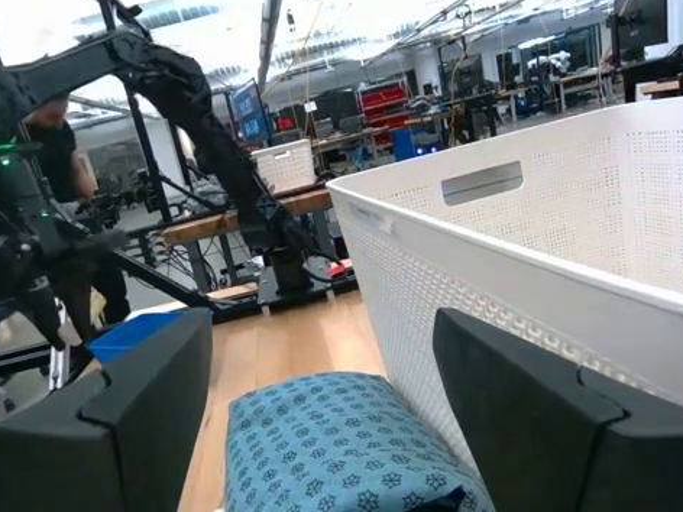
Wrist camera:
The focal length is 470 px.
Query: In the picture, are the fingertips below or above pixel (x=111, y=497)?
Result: Above
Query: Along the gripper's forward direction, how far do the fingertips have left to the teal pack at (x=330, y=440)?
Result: 4.7 in
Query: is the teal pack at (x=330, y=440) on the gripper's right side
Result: Yes
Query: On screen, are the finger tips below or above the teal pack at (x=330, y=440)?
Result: Above
